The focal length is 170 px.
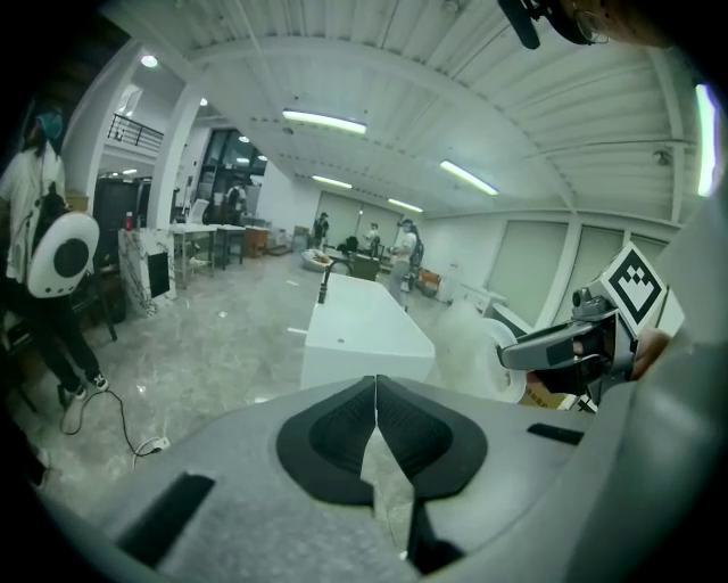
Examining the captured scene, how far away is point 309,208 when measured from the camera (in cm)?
511.7

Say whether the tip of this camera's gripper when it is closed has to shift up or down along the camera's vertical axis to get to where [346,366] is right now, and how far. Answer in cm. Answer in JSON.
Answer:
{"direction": "down", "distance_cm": 29.7}

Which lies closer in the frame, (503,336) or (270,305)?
(503,336)

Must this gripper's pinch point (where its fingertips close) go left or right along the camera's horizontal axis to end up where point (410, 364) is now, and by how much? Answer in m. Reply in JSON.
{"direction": "right", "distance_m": 0.206}

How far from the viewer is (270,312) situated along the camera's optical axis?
1.851 meters

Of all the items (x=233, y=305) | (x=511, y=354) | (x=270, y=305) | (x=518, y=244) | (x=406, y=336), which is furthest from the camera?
(x=518, y=244)

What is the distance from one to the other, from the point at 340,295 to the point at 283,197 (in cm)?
534.7

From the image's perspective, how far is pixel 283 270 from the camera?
11.564ft

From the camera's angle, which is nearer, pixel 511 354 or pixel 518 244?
pixel 511 354

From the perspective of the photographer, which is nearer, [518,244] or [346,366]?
[346,366]

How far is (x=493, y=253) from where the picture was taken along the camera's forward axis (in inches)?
140.38

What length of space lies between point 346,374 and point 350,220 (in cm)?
528.1

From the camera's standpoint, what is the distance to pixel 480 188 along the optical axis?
2.950m

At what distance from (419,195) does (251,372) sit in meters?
5.499

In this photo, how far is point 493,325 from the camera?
0.181 metres

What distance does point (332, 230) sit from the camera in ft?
17.490

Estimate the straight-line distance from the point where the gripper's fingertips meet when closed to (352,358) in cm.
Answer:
71.2

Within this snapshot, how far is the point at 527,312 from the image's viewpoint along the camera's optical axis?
2570 millimetres

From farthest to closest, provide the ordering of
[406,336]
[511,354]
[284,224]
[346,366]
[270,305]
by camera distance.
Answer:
[284,224]
[270,305]
[406,336]
[346,366]
[511,354]

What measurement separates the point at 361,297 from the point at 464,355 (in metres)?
1.350

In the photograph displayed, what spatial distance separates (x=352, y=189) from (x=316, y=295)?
158.12 inches

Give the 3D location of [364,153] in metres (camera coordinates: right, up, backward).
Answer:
(-0.104, 2.940, -3.049)

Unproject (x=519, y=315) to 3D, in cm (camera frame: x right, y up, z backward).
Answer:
(291.1, -45.5, -272.1)

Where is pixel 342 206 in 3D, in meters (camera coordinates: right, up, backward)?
(-0.846, 2.749, -5.136)

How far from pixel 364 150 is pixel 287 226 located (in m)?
3.521

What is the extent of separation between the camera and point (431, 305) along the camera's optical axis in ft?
13.500

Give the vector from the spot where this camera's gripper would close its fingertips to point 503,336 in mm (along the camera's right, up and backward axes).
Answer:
(151, 1, -62)
